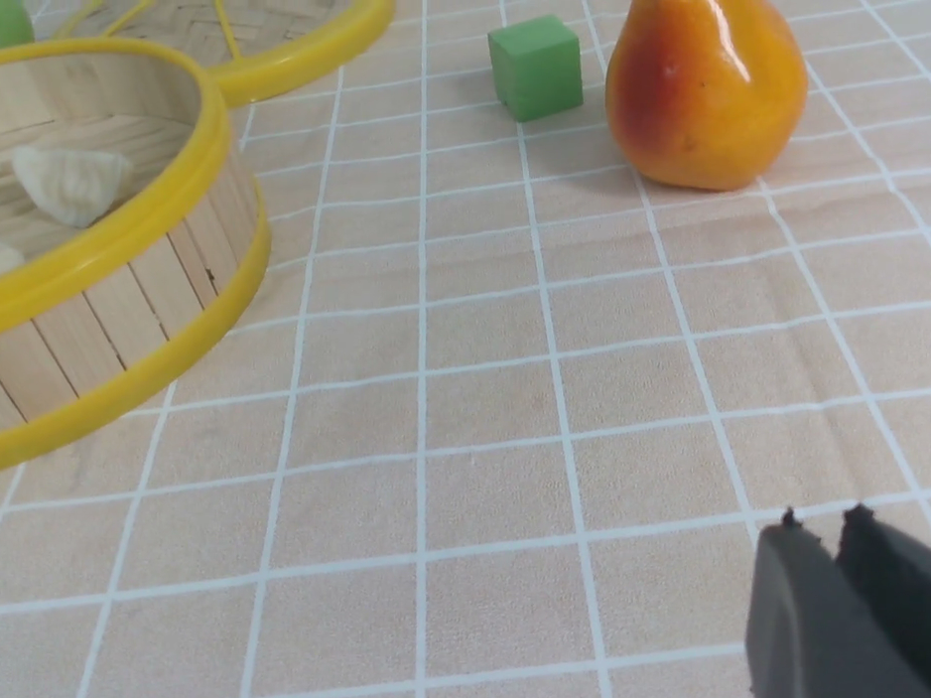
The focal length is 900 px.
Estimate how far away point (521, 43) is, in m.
0.443
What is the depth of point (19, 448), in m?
0.329
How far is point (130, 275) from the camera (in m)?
0.324
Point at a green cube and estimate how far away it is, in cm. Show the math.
Pixel: (535, 53)
Endpoints: (494, 80), (580, 56)
Size in pixels = √((580 - 494)² + (80 - 56)²) = 89 px
Physical size ≈ 4.5 cm
Distance = focal length × physical size / size in pixels = 900 × 4.5 / 89 = 45.5 cm
